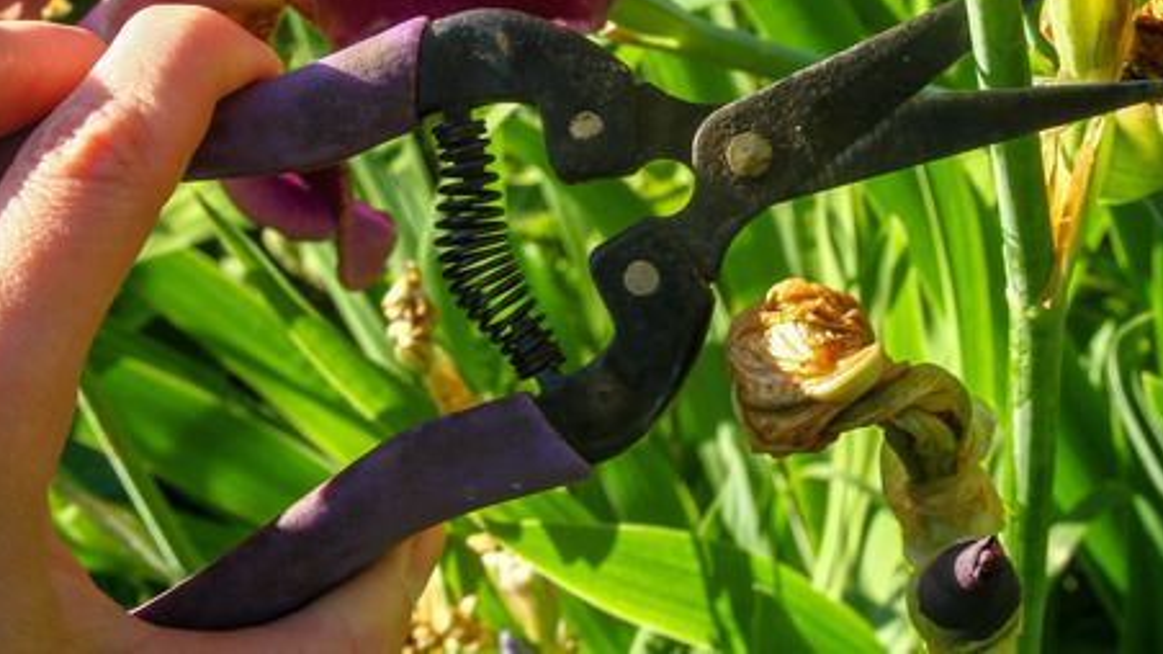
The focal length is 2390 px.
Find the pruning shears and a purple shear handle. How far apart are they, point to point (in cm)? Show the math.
Pruning shears: at (629, 269), depth: about 42.0 cm
Purple shear handle: at (376, 516), depth: about 40.7 cm
Offset in the image plane: about 5.9 cm
Depth offset = 42.0 - 40.7 = 1.3 cm
Straight-line distance = sqrt(offset in the image plane^2 + depth offset^2) = sqrt(5.9^2 + 1.3^2) = 6.0 cm
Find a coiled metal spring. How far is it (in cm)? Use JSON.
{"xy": [485, 251], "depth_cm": 42.4}
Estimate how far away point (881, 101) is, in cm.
40.7
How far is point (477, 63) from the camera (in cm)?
41.1
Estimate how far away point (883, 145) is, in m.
0.406
